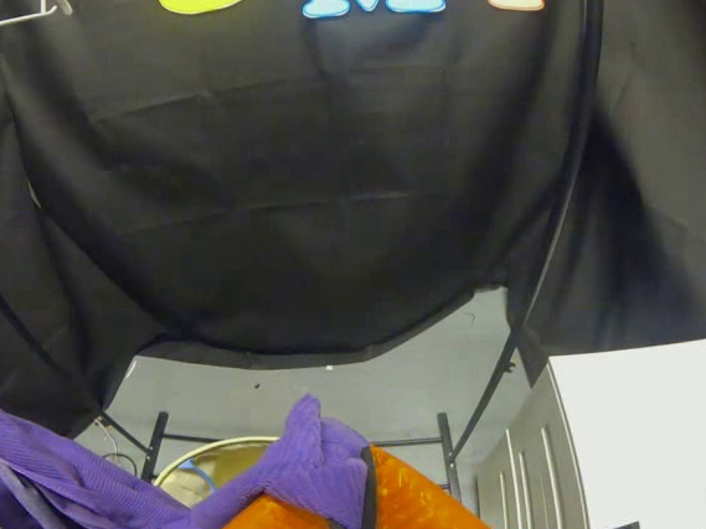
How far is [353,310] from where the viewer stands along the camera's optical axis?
1293 millimetres

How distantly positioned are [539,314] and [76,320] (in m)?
1.629

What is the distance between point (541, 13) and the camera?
82.7 cm

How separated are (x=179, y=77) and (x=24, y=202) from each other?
2.083ft

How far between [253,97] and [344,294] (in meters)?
0.727

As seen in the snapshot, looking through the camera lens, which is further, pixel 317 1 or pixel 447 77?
pixel 447 77

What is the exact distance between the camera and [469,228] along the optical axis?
4.148 feet

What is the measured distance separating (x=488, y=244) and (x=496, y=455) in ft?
2.829

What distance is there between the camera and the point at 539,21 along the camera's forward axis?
0.848 meters

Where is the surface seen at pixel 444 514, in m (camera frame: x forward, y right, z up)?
(0.089, 0.026, -0.080)

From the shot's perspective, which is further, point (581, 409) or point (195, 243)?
point (195, 243)

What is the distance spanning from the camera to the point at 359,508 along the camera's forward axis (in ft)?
0.311

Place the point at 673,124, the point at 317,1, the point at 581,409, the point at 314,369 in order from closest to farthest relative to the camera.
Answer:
the point at 581,409 → the point at 673,124 → the point at 317,1 → the point at 314,369

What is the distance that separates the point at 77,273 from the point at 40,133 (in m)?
0.534

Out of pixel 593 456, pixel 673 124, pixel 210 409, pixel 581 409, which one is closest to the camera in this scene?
pixel 593 456

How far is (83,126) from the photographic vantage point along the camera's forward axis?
894 millimetres

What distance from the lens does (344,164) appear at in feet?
3.462

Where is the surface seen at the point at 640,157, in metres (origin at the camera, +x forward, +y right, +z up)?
(0.724, 0.675, 0.287)

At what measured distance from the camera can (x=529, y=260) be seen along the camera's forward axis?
1.388 m

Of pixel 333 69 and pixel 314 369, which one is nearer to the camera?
pixel 333 69

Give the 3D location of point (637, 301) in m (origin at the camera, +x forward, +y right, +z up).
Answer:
(0.848, 0.746, -0.107)

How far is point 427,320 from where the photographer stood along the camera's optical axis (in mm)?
1413

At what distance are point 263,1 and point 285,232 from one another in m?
0.747
